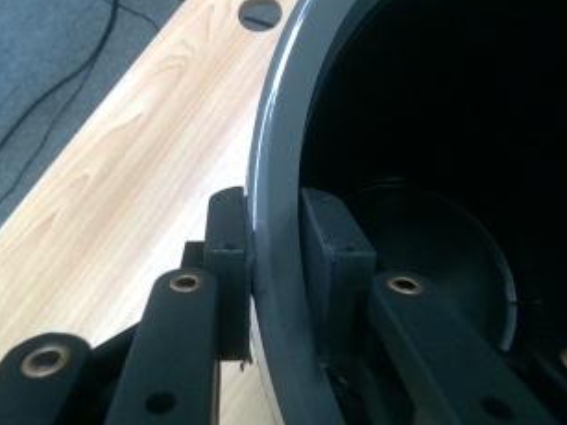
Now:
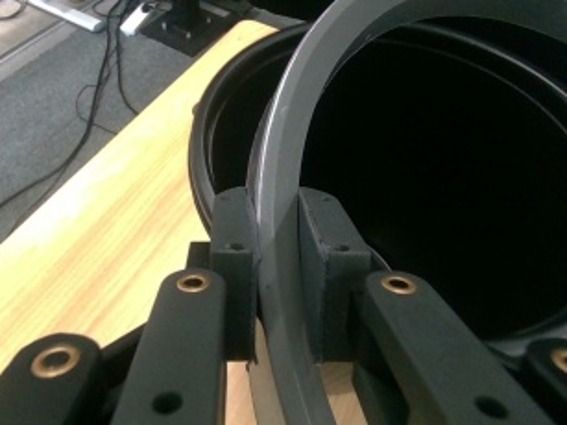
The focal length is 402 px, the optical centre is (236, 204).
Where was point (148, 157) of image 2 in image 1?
[182, 89]
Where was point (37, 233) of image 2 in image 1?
[54, 198]
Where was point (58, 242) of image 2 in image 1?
[79, 211]
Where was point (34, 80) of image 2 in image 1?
out of view
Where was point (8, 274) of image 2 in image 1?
[26, 251]
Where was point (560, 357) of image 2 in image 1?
on the gripper
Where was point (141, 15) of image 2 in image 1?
out of view
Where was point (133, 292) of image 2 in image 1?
hidden
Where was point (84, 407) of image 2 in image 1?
on the gripper
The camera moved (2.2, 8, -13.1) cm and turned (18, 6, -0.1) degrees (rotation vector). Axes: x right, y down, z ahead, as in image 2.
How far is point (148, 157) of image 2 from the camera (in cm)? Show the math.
In image 1: (182, 89)
Lens distortion: small
With the camera's turn undone = (182, 89) rotated by (-18, -6, 0.1) degrees = (141, 217)
Disparity in y = 217 - 157 = 60 px
Pixels from centre = 217 - 204 = 13 px
Depth = (focal length · move down - pixels from centre · move ahead) / disparity = (402 · 8 - 13 · (-13.1)) / 60 = (3216 - (-170.3)) / 60 = 3386.3 / 60 = 56.4 cm
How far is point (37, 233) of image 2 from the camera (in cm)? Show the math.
In image 1: (54, 198)
Lens distortion: small
With the camera's turn undone = (54, 198) rotated by (-18, -6, 0.1) degrees = (-10, 331)
Disparity in y = 331 - 233 = 98 px
Pixels from centre = 331 - 204 = 127 px
Depth = (focal length · move down - pixels from centre · move ahead) / disparity = (402 · 8 - 127 · (-13.1)) / 98 = (3216 - (-1663.7)) / 98 = 4879.7 / 98 = 49.8 cm
